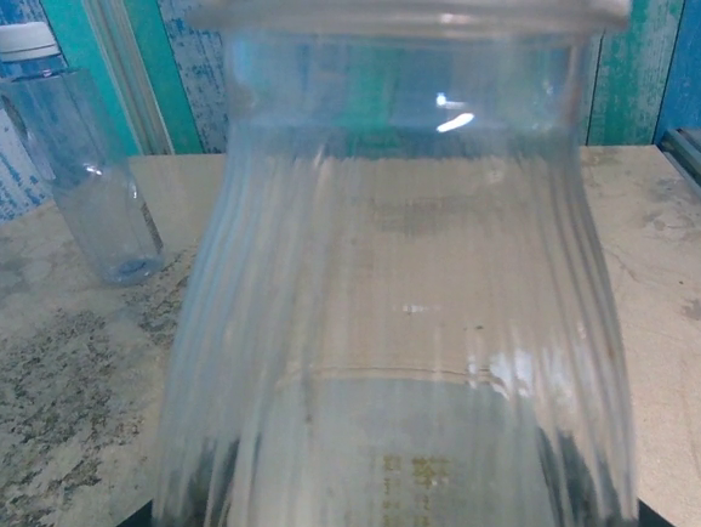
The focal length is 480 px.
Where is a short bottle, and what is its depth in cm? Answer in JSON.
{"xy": [57, 114], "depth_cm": 30.5}
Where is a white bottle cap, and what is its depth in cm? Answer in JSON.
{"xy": [26, 41], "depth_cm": 28.6}
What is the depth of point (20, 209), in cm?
54.3
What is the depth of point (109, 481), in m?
0.23
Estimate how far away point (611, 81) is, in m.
0.57
